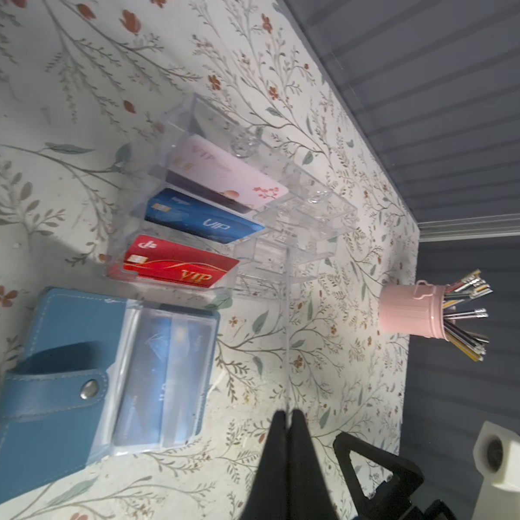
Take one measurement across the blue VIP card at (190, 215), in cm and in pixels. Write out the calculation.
True size ≈ 8.2 cm
Edges: (149, 201), (247, 236)
Apparent size = √((247 − 149)² + (236 − 201)²) = 104 px
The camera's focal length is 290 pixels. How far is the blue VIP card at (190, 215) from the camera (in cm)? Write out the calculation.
Distance from the camera = focal length × true size / apparent size = 290 × 8.2 / 104 = 22.9 cm
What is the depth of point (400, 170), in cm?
66.0
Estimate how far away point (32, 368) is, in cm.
15.0
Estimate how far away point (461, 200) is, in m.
0.70
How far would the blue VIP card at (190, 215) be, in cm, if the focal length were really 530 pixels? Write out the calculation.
Distance from the camera = focal length × true size / apparent size = 530 × 8.2 / 104 = 41.8 cm
